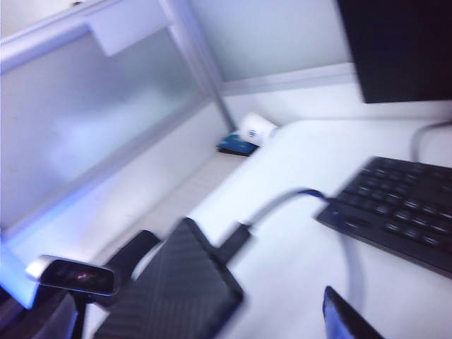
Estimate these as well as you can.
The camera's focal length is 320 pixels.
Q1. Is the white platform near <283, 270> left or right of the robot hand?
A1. Right.

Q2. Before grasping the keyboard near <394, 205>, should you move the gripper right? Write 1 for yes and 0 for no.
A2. 1

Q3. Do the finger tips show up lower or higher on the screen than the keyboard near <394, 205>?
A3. Lower.

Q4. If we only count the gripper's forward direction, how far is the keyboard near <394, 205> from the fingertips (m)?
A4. 0.235 meters.

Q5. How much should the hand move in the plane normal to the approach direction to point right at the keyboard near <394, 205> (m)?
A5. Right: 0.192 meters; down: 0.147 meters.

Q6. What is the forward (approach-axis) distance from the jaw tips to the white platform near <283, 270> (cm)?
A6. 20.6 centimeters.

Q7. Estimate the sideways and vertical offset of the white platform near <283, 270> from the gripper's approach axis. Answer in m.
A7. Right: 0.069 meters; down: 0.225 meters.

